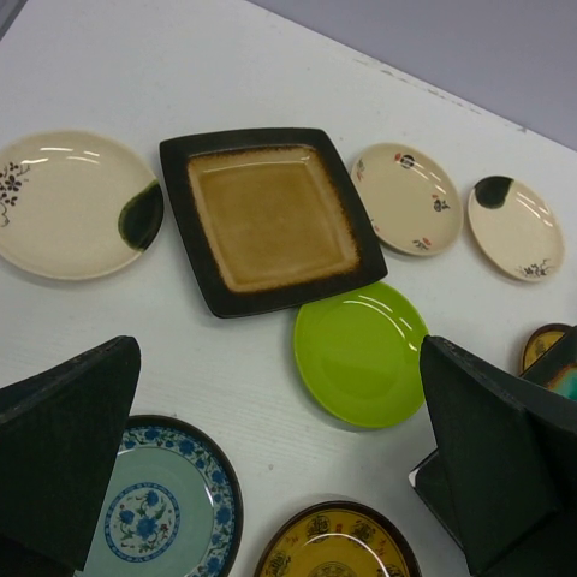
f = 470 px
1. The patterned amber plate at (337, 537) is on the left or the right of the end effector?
The answer is right.
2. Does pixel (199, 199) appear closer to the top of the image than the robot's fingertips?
Yes.
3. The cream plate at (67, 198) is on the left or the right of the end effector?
The answer is left.
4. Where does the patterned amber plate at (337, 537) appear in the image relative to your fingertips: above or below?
In the image, the patterned amber plate at (337, 537) is below the fingertips.
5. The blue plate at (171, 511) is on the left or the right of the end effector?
The answer is left.
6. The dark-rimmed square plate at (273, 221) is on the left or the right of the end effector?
The answer is left.
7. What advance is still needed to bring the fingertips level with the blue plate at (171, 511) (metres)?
0.014 m along the approach axis.
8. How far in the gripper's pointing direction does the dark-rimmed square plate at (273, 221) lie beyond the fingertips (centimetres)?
27.7 cm or so.
